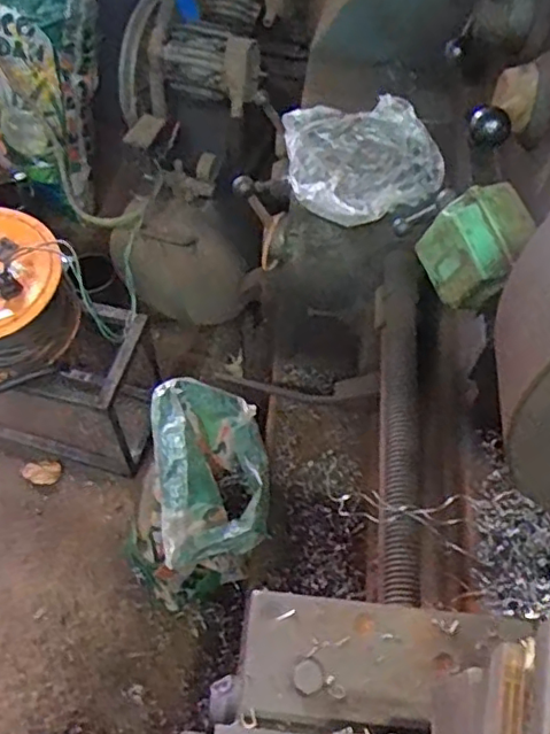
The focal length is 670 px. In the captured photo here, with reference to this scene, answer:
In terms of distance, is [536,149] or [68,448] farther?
[68,448]

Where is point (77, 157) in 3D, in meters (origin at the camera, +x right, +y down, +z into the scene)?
(-0.502, -0.530, 1.699)

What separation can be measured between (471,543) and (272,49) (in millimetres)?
1154

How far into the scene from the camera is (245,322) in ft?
5.253

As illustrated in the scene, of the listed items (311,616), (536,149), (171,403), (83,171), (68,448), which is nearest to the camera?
(311,616)

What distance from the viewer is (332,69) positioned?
1.042 metres

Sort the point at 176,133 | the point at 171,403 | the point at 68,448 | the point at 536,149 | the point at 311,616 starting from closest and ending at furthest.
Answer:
the point at 311,616 < the point at 536,149 < the point at 171,403 < the point at 176,133 < the point at 68,448

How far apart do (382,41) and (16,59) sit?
37.61 inches

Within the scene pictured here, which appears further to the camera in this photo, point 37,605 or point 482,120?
point 37,605

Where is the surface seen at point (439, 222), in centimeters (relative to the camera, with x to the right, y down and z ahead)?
(15.1, -13.3, 62.6)

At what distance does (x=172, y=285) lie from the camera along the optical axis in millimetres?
1412

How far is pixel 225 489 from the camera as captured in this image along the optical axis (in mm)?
1229

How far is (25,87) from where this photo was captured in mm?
1561

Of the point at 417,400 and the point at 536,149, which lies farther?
the point at 417,400

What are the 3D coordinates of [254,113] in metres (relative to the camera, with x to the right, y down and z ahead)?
(-0.039, -0.474, 1.265)

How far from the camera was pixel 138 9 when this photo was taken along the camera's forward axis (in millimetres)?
1244

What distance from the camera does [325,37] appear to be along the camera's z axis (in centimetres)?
101.9

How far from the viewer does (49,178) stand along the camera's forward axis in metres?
1.642

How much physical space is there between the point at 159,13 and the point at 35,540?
3.536 ft

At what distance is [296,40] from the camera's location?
1.457 m

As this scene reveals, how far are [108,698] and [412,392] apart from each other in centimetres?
86.5

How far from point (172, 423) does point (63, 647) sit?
0.618 meters

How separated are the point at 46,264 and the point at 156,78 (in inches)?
15.82
